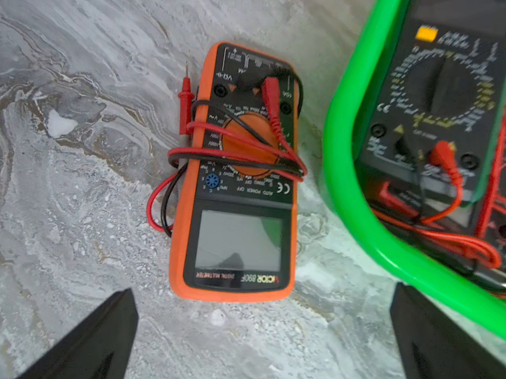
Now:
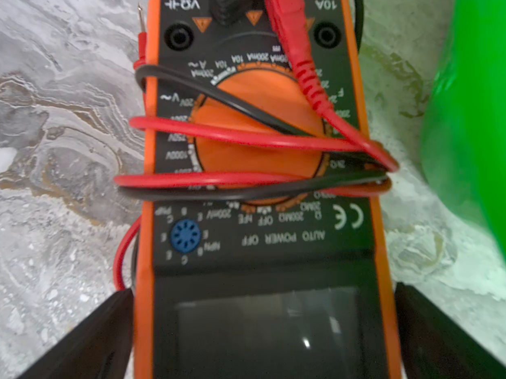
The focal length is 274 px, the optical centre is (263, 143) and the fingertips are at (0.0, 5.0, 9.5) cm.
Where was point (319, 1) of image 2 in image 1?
[284, 92]
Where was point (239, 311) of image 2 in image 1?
[230, 219]
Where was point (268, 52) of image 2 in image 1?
[259, 108]
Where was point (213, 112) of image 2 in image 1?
[232, 128]
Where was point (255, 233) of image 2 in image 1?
[243, 186]
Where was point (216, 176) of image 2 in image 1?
[233, 155]
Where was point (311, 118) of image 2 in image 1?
[274, 142]
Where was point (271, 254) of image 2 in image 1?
[248, 197]
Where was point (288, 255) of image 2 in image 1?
[255, 199]
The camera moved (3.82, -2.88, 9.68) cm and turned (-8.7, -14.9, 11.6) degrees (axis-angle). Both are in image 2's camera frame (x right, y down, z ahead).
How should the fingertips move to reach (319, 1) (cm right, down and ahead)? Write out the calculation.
In image 1: (284, 92)
Lens distortion: small, but non-square pixels can throw off triangulation
Estimated depth ≈ 9.8 cm
Right of the camera ≈ 2.0 cm
Down from the camera ≈ -4.8 cm
Offset = (right, down, depth) - fingertips = (2.0, -4.8, 9.8) - (0.0, 5.0, 9.5) = (2.0, -9.8, 0.3) cm
Would the fingertips close on that exact spot? no
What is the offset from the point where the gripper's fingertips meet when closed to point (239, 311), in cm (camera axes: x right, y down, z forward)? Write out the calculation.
In image 1: (230, 219)
Lens distortion: small
With the camera's turn undone = (230, 219) rotated by (8.7, 14.9, -11.6) degrees = (313, 174)
Disparity in y = 174 - 311 = -137 px
Pixels from centre = 174 - 143 = 31 px
Depth = (focal length × move down - pixels from centre × move ahead) / disparity = (274 × (-2.88) - 31 × 9.68) / (-137) = (-789.12 - 300.08) / (-137) = -1089.2 / (-137) = 8.0 cm
Right of the camera ≈ -0.7 cm
Down from the camera ≈ 4.6 cm
Offset = (right, down, depth) - fingertips = (-0.7, 4.6, 8.0) - (0.0, 5.0, 9.5) = (-0.7, -0.4, -1.5) cm
Would the fingertips close on that exact spot? maybe
